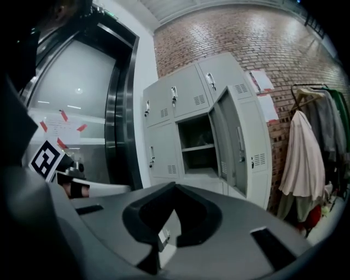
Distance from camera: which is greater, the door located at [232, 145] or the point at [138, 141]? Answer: The point at [138, 141], I'd say.
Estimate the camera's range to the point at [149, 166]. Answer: The point at [149, 166] sits about 65.4 cm away.
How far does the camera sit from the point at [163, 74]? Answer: It's 120.8 cm away.
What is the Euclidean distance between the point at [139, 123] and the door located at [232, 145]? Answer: Close to 74.8 cm.
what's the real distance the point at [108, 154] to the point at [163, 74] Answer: Best guess: 144.9 cm.
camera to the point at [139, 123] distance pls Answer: Somewhere near 74.7 cm.
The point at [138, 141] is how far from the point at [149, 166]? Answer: It's about 24.1 cm.
